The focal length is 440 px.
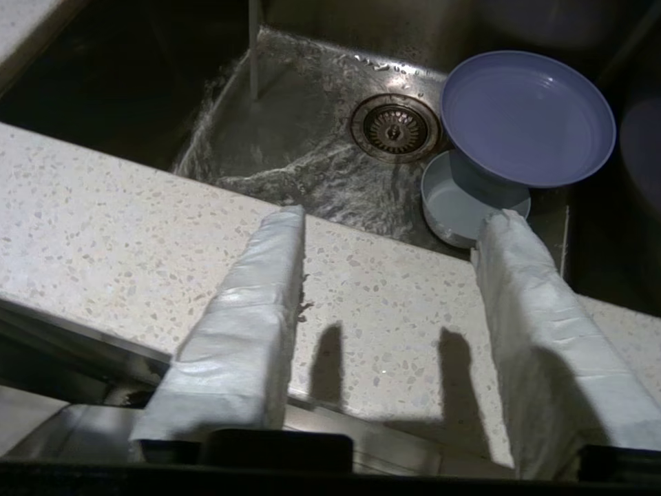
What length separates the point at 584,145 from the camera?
471 millimetres

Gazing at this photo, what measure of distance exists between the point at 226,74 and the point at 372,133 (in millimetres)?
212

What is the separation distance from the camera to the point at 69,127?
0.37 metres

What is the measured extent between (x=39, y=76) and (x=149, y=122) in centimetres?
13.9

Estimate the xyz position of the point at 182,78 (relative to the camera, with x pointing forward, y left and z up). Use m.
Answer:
(0.513, 0.169, 0.193)

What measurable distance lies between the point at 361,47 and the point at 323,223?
445 millimetres

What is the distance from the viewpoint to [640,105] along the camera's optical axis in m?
0.43

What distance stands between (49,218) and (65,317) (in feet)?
0.21

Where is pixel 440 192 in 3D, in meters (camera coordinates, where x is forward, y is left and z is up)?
(0.511, -0.127, 0.064)

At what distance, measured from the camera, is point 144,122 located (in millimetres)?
467

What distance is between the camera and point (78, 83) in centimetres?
37.6

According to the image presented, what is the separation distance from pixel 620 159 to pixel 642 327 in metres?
0.29

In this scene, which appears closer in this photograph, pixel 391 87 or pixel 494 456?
pixel 494 456

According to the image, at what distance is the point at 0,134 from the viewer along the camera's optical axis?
28.7cm

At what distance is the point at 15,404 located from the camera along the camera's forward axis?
1.07 m

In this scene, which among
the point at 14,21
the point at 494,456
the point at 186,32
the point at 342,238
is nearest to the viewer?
the point at 494,456

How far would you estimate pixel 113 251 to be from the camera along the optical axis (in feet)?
0.82

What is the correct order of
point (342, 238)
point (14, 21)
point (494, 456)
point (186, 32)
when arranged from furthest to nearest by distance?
point (186, 32)
point (14, 21)
point (342, 238)
point (494, 456)

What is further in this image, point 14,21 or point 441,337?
point 14,21

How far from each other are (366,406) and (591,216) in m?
0.39

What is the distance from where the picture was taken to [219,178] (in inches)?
20.61

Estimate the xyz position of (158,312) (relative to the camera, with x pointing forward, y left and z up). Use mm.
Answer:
(234, 89, -33)

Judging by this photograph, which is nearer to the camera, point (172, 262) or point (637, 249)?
point (172, 262)
